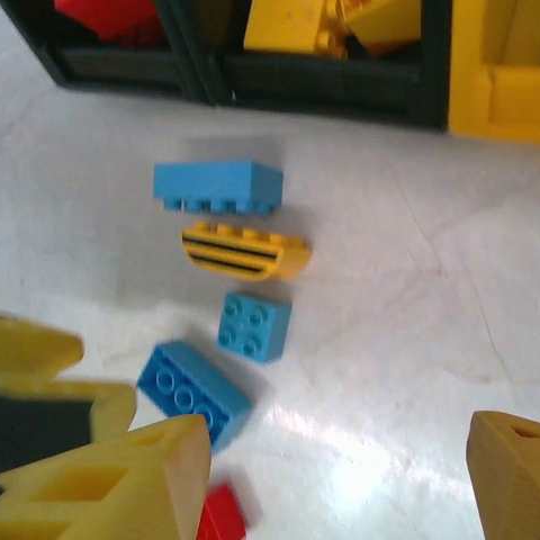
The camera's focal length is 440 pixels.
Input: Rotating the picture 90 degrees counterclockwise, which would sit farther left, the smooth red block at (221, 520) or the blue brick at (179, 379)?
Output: the blue brick
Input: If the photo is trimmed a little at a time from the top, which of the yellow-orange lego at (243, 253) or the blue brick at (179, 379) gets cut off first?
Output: the yellow-orange lego
